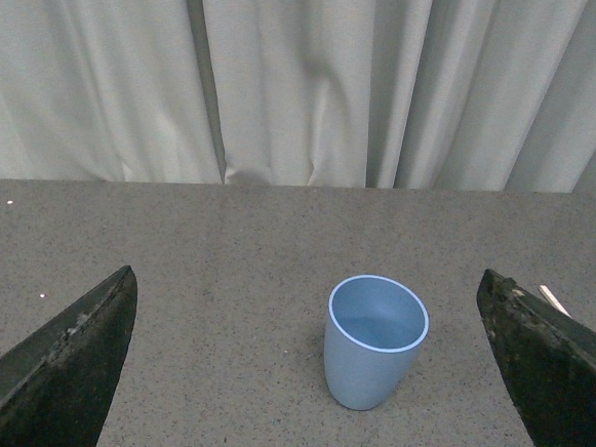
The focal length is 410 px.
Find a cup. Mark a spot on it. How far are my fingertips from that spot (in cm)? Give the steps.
Where the fingertips would meet: pixel (308, 281), depth ≈ 10.2 cm
Cup: pixel (378, 323), depth ≈ 37.6 cm
Forward = object depth - fingertip depth = 37.6 - 10.2 = 27.4 cm
Right of the fingertips ≈ 9.2 cm
Down from the fingertips ≈ 8.9 cm
Total distance = √(forward² + right² + down²) = √(27.4² + 9.2² + 8.9²) = 30.2 cm
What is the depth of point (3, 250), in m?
0.507
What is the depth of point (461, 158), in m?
0.686
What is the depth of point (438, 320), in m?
0.460
